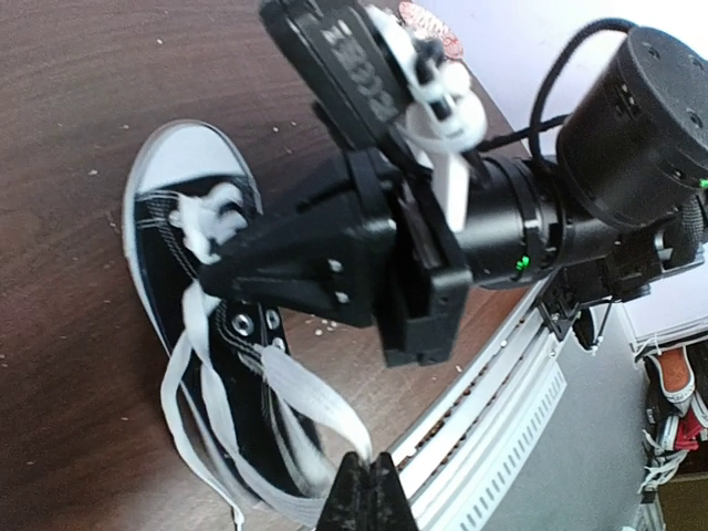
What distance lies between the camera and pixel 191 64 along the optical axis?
11.04 inches

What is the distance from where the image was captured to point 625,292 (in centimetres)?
38.9

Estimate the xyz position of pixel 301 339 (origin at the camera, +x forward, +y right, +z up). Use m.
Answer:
(0.261, -0.044, -0.044)

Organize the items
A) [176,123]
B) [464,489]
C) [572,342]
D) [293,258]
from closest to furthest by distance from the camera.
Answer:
[293,258] → [176,123] → [464,489] → [572,342]

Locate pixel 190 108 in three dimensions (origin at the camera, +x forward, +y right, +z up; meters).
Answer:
(0.268, -0.144, 0.140)

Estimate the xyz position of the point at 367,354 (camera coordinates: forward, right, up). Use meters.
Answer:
(0.285, 0.003, -0.060)

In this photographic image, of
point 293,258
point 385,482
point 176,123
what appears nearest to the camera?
point 385,482

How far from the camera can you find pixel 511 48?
55.5cm

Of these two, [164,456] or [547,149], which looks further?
[547,149]

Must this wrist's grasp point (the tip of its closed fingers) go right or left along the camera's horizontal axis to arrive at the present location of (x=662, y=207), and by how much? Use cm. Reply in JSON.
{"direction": "right", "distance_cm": 10.3}

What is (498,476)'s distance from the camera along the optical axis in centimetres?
31.0

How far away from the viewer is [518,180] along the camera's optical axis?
14.2 cm

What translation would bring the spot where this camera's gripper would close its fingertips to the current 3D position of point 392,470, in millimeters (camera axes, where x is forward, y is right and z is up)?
(-13, 6, 7)

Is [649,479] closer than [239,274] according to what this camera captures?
No

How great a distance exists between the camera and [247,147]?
0.286 meters

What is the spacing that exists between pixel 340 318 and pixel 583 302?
42.7 cm

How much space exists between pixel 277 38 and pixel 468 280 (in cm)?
8.8

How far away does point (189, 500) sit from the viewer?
7.16 inches

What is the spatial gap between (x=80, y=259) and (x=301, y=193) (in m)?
0.164

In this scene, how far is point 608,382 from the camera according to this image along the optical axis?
19.35 inches

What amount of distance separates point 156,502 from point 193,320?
0.124 m

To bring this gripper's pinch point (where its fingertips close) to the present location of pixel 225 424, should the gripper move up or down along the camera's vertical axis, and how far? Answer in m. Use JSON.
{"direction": "down", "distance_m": 0.022}

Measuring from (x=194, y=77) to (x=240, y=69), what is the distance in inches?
1.97

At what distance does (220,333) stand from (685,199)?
8.04 inches

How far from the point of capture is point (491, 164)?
15.0cm

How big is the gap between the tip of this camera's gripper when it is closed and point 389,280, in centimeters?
7.2

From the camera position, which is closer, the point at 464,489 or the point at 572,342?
the point at 464,489
